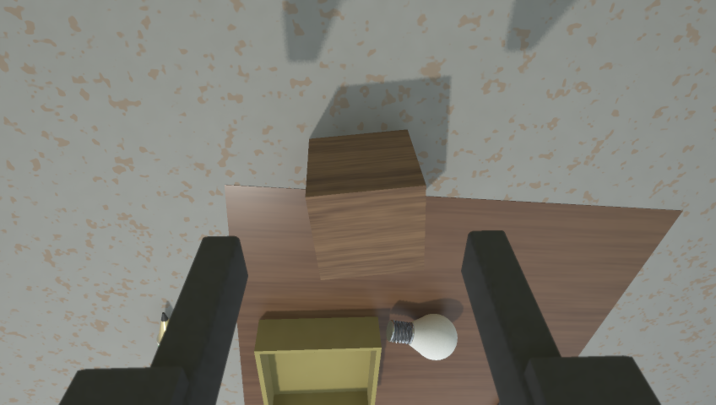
**Question:** Is the bulb @ (425, 335) inside 8.5 cm of the manipulator's finger tips? Reply YES or NO.
**Answer:** NO

**Question:** The block @ (366, 204): how far in front of the fingers, along the direction the hand points? Use a full sentence.
**Answer:** Along the tool axis, the block @ (366, 204) sits beyond the tool tip by 3.4 cm.

**Question:** From the fingertips, how far forward (along the gripper axis) is the tray @ (318, 369)? Use a full sentence.
**Answer:** To be level with the tray @ (318, 369), the gripper must still advance 7.7 cm.

